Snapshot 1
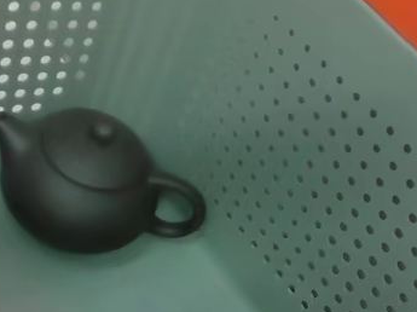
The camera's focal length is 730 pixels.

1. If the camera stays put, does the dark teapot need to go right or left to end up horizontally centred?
right
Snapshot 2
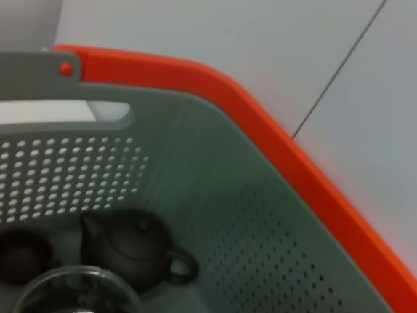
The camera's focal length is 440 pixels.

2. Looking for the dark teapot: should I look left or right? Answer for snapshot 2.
left
